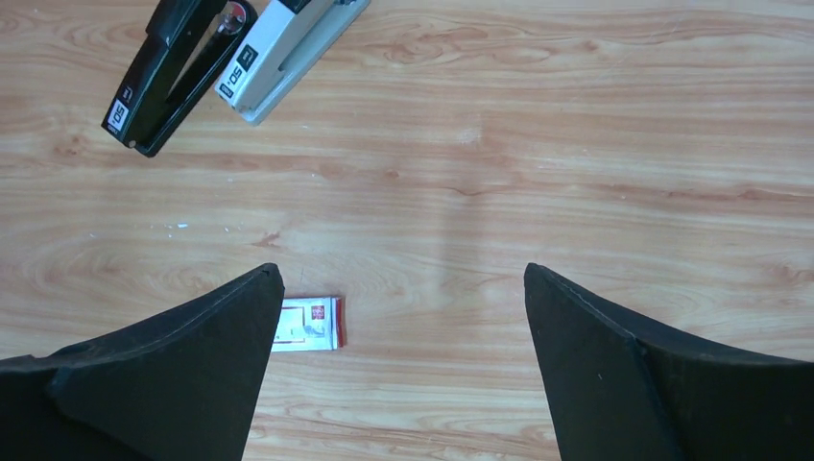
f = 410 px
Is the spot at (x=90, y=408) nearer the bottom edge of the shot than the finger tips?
Yes.

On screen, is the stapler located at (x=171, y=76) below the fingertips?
No.

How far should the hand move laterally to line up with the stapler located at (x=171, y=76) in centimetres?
16.9 cm to the left.

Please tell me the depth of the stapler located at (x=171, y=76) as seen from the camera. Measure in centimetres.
Around 30.8 cm.

